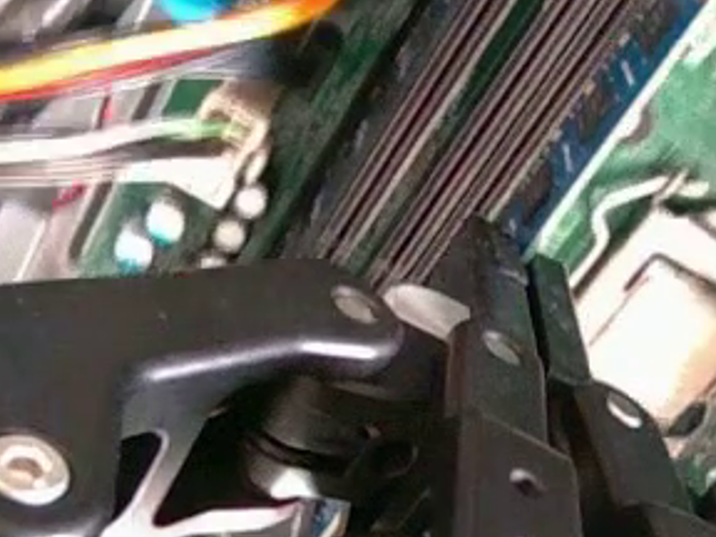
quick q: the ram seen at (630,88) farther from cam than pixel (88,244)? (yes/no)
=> No.
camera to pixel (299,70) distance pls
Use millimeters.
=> Pixel (299,70) sits about 191 mm away.
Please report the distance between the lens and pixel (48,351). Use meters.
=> I'd estimate 0.09 m.
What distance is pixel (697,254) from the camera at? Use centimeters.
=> Estimated at 21 cm.
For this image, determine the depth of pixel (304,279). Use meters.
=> Roughly 0.12 m from the viewpoint.
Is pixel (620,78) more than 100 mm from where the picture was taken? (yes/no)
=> Yes.
